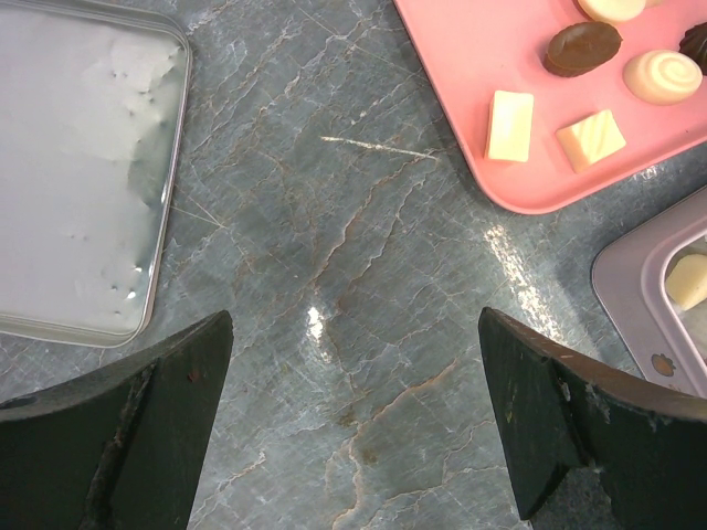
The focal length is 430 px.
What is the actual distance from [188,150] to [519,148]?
0.18m

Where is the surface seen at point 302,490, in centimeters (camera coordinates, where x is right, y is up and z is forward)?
(-3.4, -13.1, 25.1)

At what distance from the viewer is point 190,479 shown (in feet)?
0.37

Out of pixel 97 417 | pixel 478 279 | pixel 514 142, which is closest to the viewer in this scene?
pixel 97 417

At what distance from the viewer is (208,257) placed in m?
0.25

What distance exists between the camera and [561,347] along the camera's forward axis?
4.24 inches

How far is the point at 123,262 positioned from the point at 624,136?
0.961 feet

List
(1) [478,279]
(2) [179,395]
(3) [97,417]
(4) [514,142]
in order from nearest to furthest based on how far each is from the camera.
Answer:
(3) [97,417] < (2) [179,395] < (4) [514,142] < (1) [478,279]

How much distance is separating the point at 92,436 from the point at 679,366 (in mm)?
241

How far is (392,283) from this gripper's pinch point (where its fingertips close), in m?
0.10

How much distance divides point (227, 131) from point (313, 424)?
174 mm

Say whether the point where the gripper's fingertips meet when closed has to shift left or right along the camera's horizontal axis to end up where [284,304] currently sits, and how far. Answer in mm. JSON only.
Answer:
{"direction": "left", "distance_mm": 41}

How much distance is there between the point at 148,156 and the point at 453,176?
0.17 meters

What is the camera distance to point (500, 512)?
25.2cm

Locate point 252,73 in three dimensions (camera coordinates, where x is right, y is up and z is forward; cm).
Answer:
(-6.1, 10.9, 24.3)

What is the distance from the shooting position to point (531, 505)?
10.6cm

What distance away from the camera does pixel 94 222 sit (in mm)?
244

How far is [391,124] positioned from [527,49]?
8.6 centimetres

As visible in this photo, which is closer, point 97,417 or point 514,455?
point 97,417

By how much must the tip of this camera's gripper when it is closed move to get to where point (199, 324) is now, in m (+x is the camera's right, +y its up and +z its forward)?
(-0.046, 0.001, -0.020)

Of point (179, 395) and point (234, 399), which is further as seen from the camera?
point (234, 399)

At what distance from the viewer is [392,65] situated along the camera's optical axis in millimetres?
244

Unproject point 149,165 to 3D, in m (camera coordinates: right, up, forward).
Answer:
(-0.118, 0.057, 0.243)

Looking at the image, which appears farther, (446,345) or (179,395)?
(446,345)

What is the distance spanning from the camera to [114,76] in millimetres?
241

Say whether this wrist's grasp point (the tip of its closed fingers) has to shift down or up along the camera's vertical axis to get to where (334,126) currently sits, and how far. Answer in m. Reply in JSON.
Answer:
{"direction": "up", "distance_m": 0.098}

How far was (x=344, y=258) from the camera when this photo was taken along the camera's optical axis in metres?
0.25
